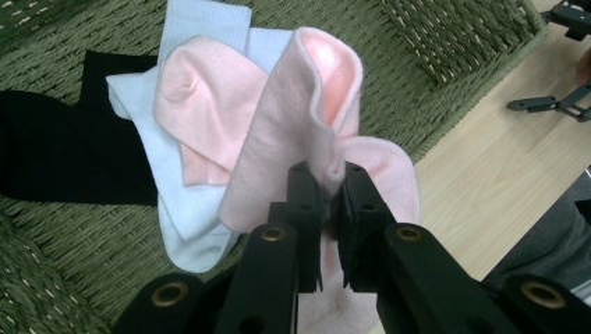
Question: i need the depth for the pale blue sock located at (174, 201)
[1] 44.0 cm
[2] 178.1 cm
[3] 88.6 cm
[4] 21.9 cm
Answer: [4] 21.9 cm

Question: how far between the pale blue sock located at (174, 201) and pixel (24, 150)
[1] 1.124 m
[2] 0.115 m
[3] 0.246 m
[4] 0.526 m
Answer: [2] 0.115 m

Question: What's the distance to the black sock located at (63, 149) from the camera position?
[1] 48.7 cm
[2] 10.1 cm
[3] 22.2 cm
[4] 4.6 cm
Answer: [3] 22.2 cm

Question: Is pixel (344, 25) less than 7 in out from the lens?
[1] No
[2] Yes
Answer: [1] No

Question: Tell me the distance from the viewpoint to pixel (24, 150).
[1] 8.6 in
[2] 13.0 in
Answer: [1] 8.6 in

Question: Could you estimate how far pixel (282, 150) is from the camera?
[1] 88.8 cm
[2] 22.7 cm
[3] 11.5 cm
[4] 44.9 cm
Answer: [3] 11.5 cm

